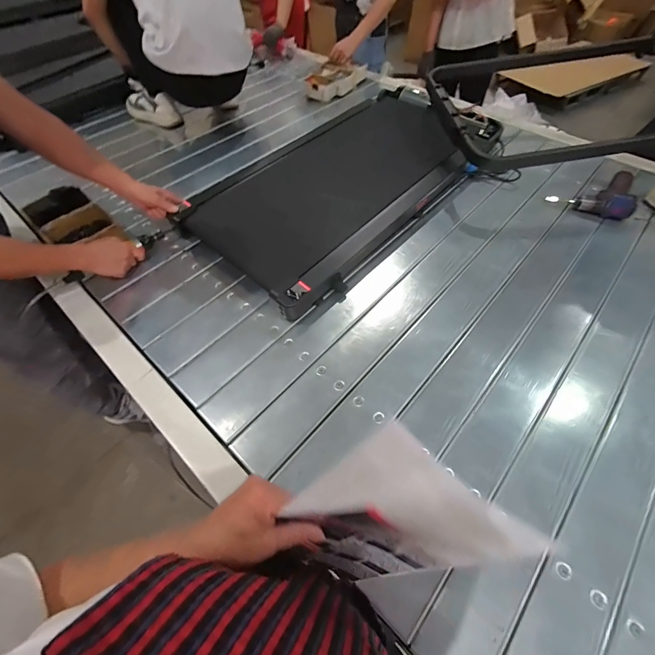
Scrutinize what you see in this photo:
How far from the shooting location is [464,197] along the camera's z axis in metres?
1.040

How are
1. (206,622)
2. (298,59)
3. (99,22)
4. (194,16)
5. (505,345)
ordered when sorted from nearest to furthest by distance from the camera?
1. (206,622)
2. (505,345)
3. (194,16)
4. (99,22)
5. (298,59)

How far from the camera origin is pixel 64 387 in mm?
1072

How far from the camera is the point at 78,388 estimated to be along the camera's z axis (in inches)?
43.68

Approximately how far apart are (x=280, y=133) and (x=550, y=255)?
109.5cm

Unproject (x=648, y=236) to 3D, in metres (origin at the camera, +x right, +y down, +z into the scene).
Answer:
(0.931, -0.263, 0.940)

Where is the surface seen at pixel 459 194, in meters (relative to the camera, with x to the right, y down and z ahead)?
(0.426, -0.432, 1.052)

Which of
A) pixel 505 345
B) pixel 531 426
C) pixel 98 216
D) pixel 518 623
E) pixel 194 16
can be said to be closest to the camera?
pixel 518 623

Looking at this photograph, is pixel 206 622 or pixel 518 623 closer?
pixel 206 622

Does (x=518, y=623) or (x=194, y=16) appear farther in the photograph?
(x=194, y=16)

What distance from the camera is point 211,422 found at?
0.636 meters

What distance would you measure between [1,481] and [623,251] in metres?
2.137

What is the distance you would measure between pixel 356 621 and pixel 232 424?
41.7 centimetres

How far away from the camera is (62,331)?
1.048 m

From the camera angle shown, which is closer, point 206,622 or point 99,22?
point 206,622

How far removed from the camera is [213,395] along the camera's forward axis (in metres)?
0.664

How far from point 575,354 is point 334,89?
1451 mm

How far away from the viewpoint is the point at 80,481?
3.928 feet

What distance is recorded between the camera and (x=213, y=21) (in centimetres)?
109.2

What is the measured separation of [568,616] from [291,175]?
115.0cm

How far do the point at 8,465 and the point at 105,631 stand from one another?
4.841 feet

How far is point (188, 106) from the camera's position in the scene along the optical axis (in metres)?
1.428

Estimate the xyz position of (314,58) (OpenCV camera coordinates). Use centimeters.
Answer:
(-7.8, -158.7, 191.4)
